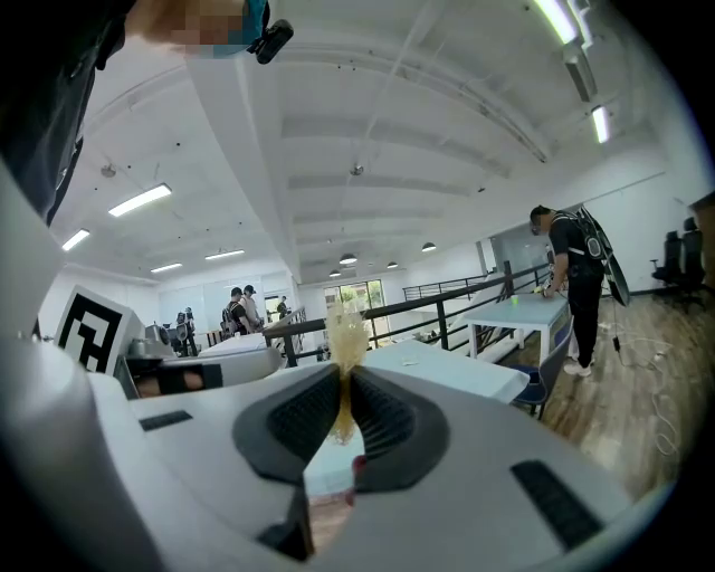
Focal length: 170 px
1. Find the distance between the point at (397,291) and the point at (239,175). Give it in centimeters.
Roughly 673.0 centimeters.
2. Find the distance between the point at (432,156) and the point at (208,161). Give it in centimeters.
Roughly 409.7 centimeters.
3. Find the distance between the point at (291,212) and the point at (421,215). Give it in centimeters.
Roughly 412.8 centimeters.
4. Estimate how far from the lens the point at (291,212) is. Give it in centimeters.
About 403.3 centimeters.
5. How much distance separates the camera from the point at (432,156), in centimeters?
Looks like 271.7 centimeters.
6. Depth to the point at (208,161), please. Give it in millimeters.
Approximately 1875 millimeters.
